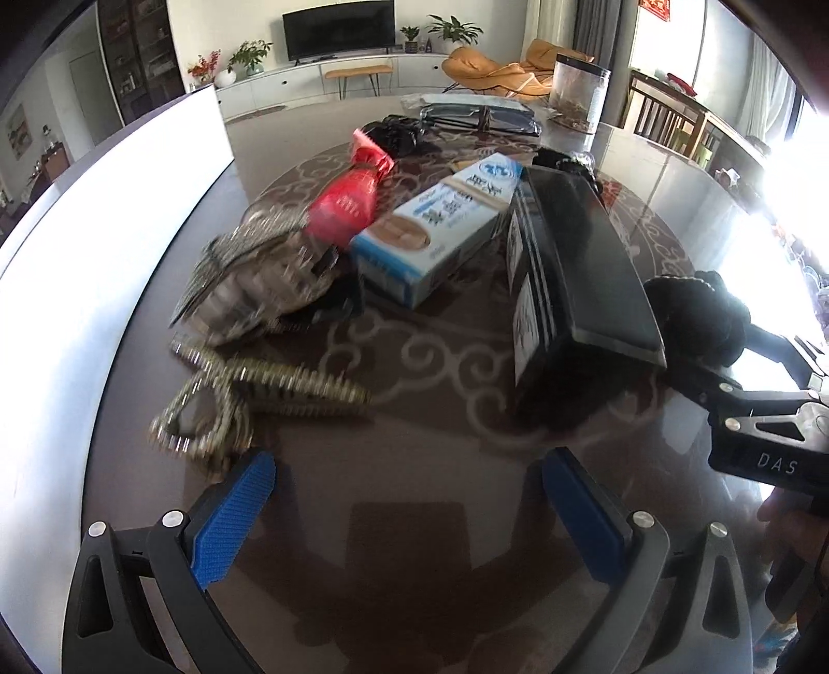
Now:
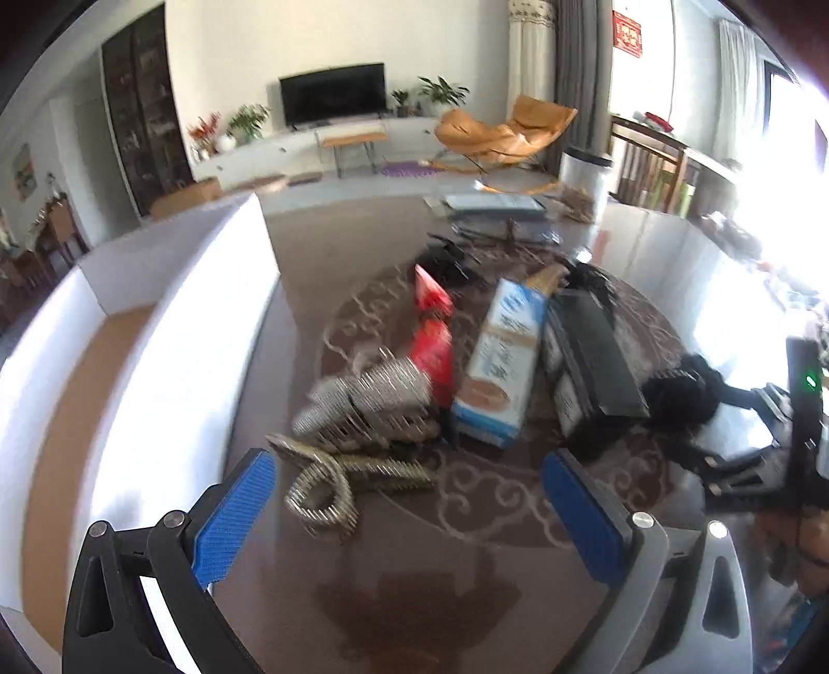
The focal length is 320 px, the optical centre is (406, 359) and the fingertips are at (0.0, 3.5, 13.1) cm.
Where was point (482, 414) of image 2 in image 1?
[386, 250]
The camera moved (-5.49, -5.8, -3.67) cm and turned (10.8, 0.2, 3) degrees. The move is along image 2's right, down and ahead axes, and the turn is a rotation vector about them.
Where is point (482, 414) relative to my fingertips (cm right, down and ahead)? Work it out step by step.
Same point in image 1: (386, 250)
Lens distortion: small
Corrected for the turn = (386, 250) rotated by (-10.8, -0.2, -3) degrees = (382, 315)
Parallax in x = 382 - 482 = -100 px
Pixels from centre = 382 - 406 = -24 px
Depth = (focal length · move right - pixels from centre · move ahead) / parallax = (320 · (-5.49) - (-24) · (-3.67)) / (-100) = (-1756.8 - 88.08) / (-100) = -1844.88 / (-100) = 18.4 cm
Right of the camera = (x - centre x) · depth / focal length = (482 - 406) · 18.4 / 320 = 4.4 cm
Down from the camera = (y - centre y) · depth / focal length = (414 - 359) · 18.4 / 320 = 3.2 cm
From the fingertips = (right, down, depth) - fingertips = (4.4, 3.2, 18.4) - (0.0, 3.5, 13.1) = (4.4, -0.3, 5.3) cm
Would closing now pinch that exact spot? no
